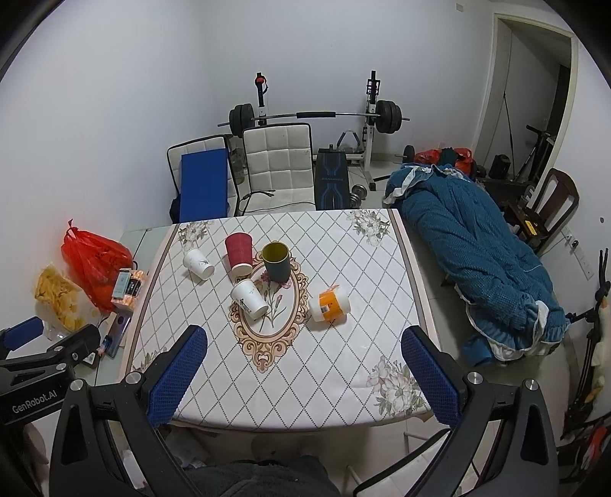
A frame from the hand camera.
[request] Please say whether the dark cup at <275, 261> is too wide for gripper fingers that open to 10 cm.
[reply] nope
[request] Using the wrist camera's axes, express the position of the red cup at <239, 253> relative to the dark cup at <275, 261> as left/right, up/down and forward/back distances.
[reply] left: 11.0 cm, up: 2.2 cm and forward: 2.5 cm
